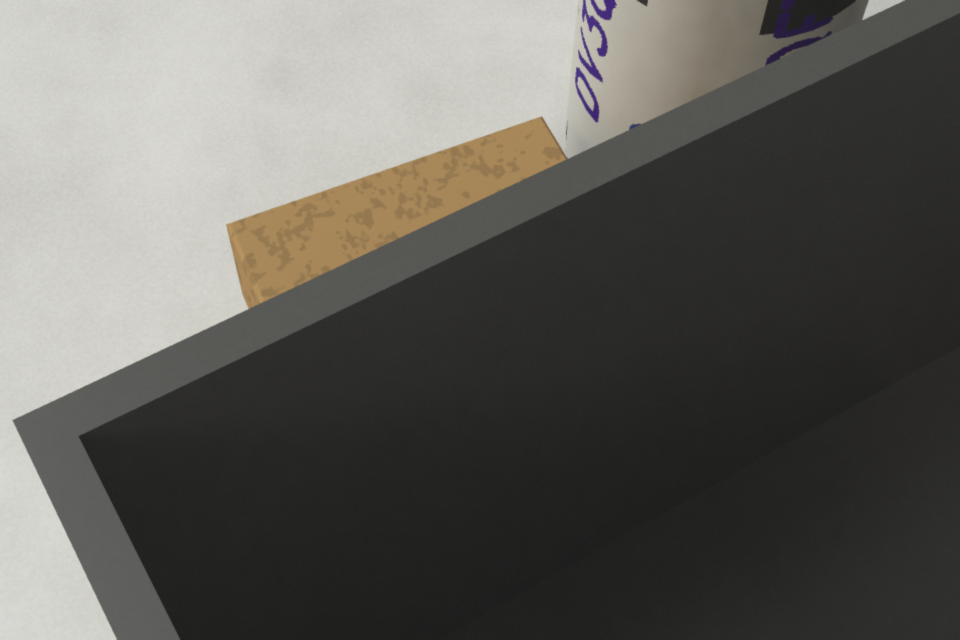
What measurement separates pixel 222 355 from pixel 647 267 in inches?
2.34

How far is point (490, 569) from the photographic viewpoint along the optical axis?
0.24 meters

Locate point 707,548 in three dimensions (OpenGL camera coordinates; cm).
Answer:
(4.1, -4.2, -26.2)

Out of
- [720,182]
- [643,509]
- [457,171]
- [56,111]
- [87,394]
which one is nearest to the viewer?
[87,394]

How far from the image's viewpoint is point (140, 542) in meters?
0.17

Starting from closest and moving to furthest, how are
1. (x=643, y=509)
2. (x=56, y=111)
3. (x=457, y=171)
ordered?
(x=643, y=509) → (x=457, y=171) → (x=56, y=111)

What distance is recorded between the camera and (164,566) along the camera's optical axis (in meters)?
0.17

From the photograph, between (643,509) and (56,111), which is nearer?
(643,509)

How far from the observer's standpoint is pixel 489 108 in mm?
320

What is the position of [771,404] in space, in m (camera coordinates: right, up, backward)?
(0.051, -0.015, -0.251)

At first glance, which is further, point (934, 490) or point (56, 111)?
point (56, 111)

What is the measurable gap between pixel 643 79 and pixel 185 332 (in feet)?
0.34

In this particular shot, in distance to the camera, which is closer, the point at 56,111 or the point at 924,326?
the point at 924,326

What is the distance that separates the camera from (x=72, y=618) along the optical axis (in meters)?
0.26

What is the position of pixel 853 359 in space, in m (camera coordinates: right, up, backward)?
(0.066, -0.007, -0.256)

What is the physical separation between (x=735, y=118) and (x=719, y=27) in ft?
0.27

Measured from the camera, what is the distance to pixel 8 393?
0.921 ft

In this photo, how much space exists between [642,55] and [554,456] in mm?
81

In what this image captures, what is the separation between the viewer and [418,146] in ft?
1.03

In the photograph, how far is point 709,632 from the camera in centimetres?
25.4

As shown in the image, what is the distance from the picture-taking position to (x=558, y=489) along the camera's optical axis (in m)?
0.23

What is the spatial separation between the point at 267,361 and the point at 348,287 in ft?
0.04

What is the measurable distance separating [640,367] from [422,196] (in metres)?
0.08
